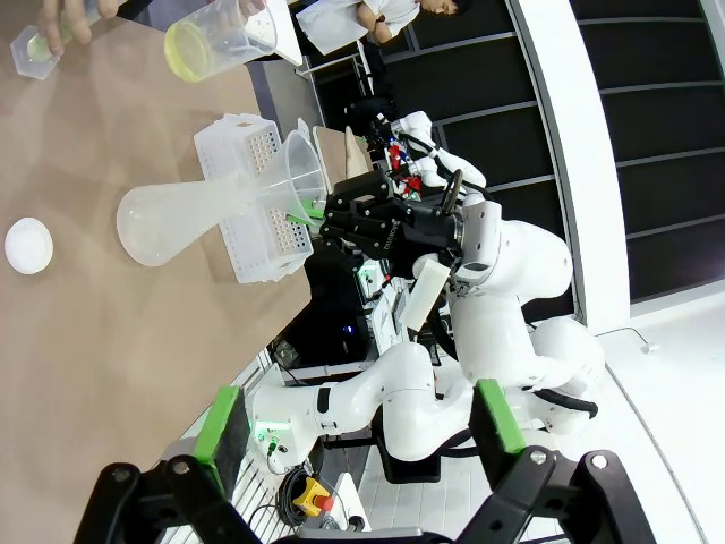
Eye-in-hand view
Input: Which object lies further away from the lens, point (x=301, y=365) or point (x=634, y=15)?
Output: point (x=634, y=15)
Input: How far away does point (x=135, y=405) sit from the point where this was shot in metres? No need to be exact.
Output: around 0.4 m
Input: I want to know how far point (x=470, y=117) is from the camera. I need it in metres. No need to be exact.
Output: around 4.5 m
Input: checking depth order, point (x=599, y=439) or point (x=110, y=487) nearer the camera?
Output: point (x=110, y=487)
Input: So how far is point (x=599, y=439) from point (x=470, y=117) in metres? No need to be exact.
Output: around 3.7 m
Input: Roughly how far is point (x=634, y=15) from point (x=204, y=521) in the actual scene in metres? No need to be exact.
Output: around 5.6 m
